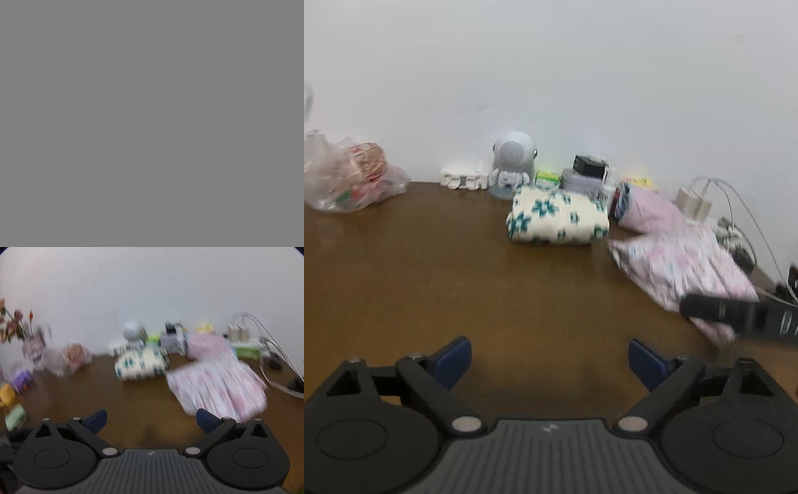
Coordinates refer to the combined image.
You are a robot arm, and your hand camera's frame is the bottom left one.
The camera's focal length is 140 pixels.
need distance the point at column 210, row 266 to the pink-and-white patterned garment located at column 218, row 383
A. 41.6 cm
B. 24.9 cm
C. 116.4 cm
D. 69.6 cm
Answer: A. 41.6 cm
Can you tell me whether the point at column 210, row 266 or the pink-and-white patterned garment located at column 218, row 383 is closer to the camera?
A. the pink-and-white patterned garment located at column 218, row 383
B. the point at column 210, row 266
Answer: A. the pink-and-white patterned garment located at column 218, row 383
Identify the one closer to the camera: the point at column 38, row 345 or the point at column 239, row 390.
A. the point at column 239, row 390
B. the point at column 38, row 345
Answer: A. the point at column 239, row 390
